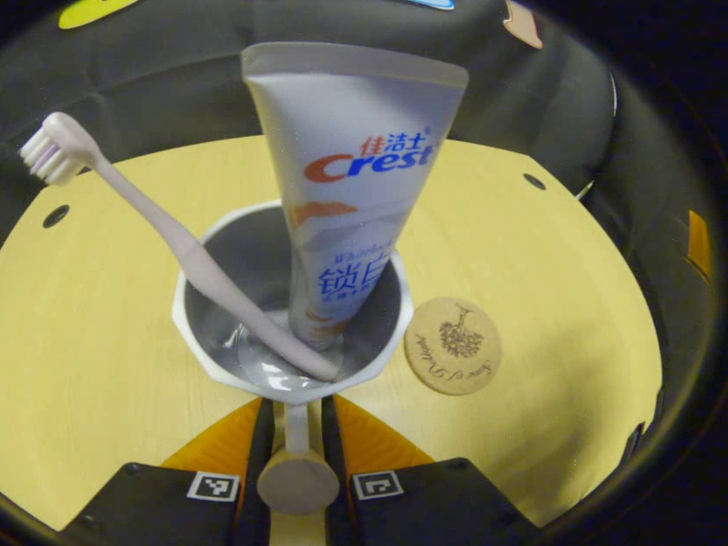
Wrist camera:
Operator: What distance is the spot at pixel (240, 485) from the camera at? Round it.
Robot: 5 cm.
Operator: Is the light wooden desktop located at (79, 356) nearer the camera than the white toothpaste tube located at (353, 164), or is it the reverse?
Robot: The white toothpaste tube.
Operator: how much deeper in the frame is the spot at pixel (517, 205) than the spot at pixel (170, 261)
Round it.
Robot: 18 cm.
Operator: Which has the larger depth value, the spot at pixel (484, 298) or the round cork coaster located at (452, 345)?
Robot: The spot at pixel (484, 298).
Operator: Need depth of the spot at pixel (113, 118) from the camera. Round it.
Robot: 27 cm.
